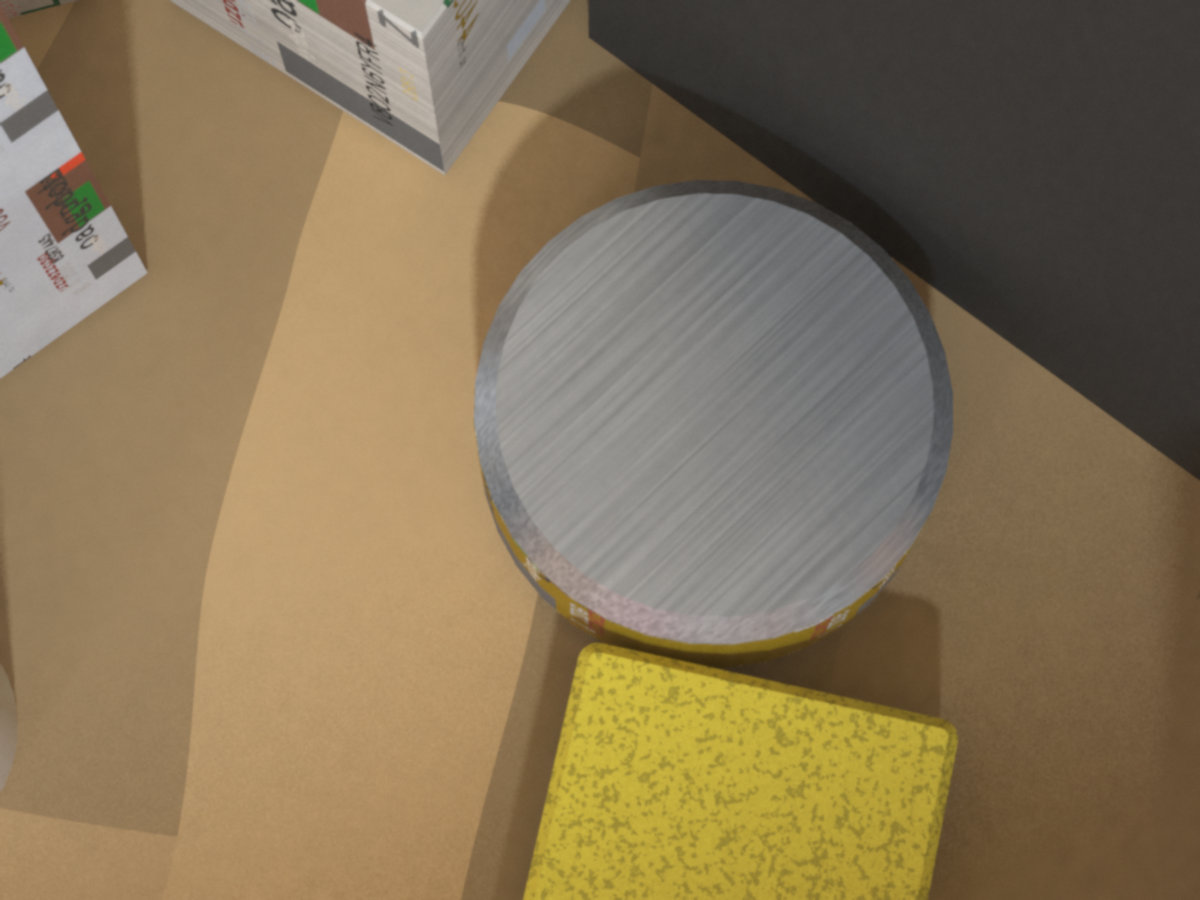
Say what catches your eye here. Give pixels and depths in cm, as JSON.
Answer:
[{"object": "can", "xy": [712, 421], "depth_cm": 45.7}]

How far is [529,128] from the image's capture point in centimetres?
50.7

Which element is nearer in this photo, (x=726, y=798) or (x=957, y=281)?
(x=726, y=798)

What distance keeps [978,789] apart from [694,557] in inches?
2.87

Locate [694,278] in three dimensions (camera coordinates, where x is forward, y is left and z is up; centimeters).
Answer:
(46.3, -1.7, 3.0)

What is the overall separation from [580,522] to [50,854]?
11.6 cm

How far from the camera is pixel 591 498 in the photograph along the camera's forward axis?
45.4 cm

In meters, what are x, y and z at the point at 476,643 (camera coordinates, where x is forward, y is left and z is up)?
(0.483, 0.023, -0.036)

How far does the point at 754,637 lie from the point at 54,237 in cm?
14.1

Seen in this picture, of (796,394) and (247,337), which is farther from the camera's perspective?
(247,337)

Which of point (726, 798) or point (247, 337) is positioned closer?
point (726, 798)

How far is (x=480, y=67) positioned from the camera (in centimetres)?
48.2

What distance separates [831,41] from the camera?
0.43 m

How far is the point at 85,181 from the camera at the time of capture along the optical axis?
0.45 meters

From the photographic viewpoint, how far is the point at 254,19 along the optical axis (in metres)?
0.49

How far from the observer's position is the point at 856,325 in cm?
46.1

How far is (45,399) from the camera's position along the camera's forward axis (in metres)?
0.49

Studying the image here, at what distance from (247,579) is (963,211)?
0.485 feet
